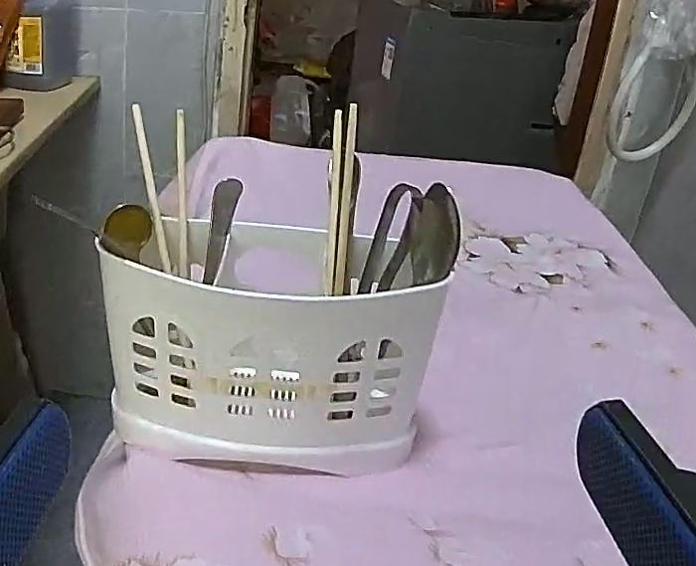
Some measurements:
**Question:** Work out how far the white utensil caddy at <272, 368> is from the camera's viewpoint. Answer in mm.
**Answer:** 309 millimeters.

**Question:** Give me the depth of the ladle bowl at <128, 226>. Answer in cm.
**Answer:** 31.0 centimeters.

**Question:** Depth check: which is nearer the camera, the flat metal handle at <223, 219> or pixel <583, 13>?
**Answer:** The flat metal handle at <223, 219>.

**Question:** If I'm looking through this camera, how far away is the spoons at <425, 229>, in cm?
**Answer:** 31.6 centimeters.

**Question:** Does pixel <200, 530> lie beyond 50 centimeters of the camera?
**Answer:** Nope.

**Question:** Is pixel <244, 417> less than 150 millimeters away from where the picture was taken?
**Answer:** Nope.

